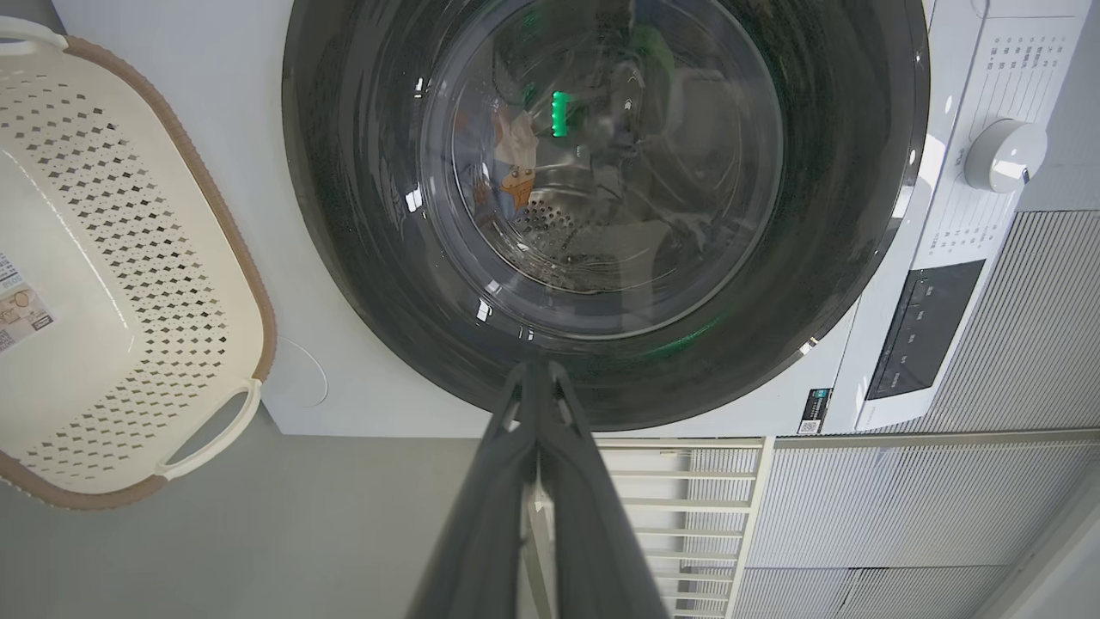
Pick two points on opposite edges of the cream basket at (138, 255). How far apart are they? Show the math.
Physical size ≈ 30.3 cm
Opposite edges: (138, 72), (138, 501)
Apparent size = 501 - 72 = 429 px
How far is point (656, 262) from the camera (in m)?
0.39
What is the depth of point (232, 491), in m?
0.48
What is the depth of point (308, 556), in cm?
59.9
